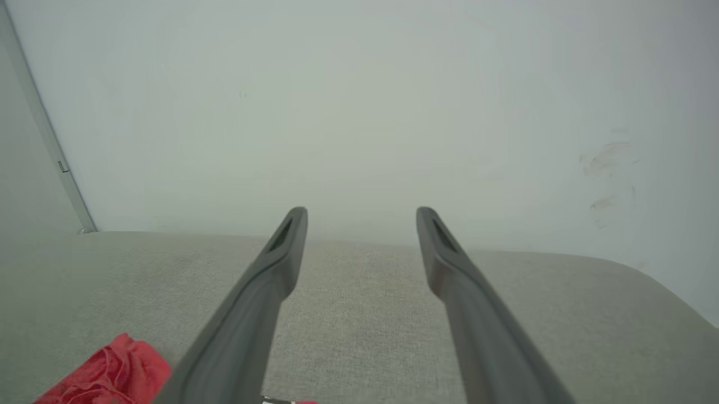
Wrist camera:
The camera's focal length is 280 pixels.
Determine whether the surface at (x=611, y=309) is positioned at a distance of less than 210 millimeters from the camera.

No.

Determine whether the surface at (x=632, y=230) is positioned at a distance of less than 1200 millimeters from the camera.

Yes.

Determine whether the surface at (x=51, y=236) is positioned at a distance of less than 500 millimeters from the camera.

No.

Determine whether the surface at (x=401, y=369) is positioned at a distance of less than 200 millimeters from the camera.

No.

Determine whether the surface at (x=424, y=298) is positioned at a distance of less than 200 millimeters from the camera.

No.

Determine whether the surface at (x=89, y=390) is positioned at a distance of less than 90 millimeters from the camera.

No.

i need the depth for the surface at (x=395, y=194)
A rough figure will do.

617 millimeters.

